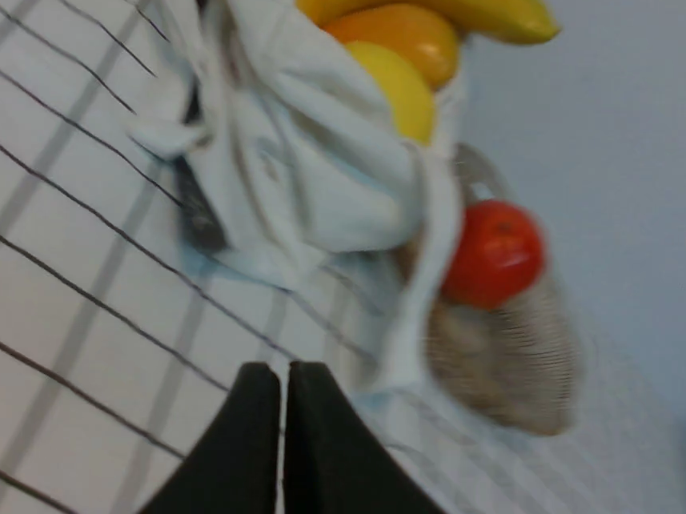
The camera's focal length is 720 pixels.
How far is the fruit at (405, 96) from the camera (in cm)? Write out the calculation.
True size ≈ 6.3 cm
Edge pixels: (373, 43), (430, 136)
Size in the image = √((430 - 373)² + (136 - 43)²) = 109 px
Depth = focal length × true size / size in the image = 720 × 6.3 / 109 = 41.6 cm
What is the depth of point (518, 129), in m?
0.636
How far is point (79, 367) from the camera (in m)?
0.268
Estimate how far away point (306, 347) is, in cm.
39.0
